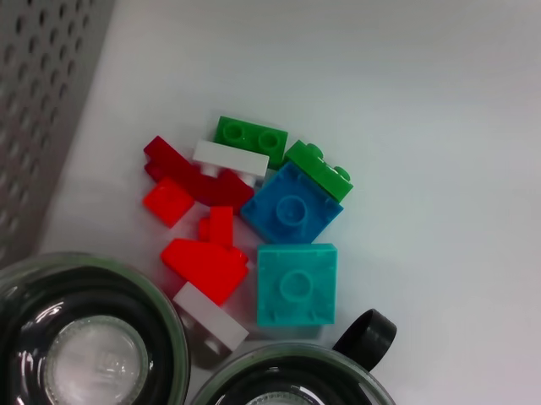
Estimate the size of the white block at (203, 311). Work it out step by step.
True span: about 3.1 cm
Edge pixels: (180, 291), (240, 343)
Span in pixels = sqrt((240 - 180)^2 + (343 - 291)^2) = 79 px
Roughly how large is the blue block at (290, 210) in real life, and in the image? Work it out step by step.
True span: about 3.3 cm
Edge pixels: (263, 238), (316, 185)
Span in pixels = sqrt((316 - 263)^2 + (238 - 185)^2) = 75 px
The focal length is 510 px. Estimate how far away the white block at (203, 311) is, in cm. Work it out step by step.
Distance from the camera = focal length * true span / span in pixels = 510 * 3.1 / 79 = 20.0 cm
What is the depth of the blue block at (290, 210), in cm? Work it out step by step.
Distance from the camera = focal length * true span / span in pixels = 510 * 3.3 / 75 = 22.4 cm
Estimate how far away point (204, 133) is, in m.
0.234
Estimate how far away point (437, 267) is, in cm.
22.7
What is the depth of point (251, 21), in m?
0.251
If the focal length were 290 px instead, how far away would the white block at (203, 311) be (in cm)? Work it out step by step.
Distance from the camera = focal length * true span / span in pixels = 290 * 3.1 / 79 = 11.4 cm
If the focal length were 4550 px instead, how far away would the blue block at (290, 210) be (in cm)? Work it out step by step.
Distance from the camera = focal length * true span / span in pixels = 4550 * 3.3 / 75 = 200.2 cm
